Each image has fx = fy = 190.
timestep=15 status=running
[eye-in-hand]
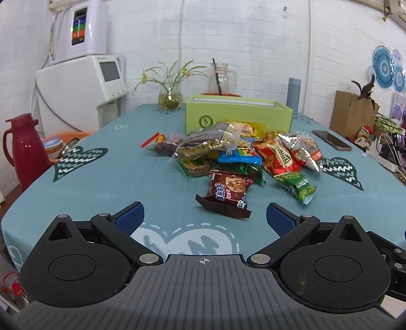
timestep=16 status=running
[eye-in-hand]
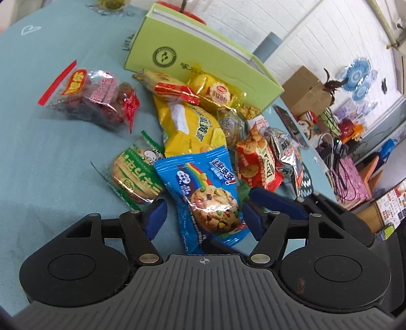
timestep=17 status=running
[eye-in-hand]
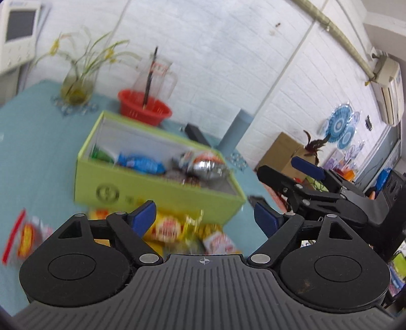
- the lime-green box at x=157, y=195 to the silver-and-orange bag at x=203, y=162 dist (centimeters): 12.0
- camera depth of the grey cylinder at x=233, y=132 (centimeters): 67.2
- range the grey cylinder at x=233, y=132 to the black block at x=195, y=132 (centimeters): 13.7
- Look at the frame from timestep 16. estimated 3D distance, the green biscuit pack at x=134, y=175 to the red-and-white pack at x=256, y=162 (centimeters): 14.8
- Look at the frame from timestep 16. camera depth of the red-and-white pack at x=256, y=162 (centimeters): 23.1
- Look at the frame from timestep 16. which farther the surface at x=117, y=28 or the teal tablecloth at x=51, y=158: surface at x=117, y=28
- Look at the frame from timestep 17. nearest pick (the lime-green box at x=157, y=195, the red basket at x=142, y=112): lime-green box
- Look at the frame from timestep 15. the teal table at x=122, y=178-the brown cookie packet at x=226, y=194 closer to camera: brown cookie packet
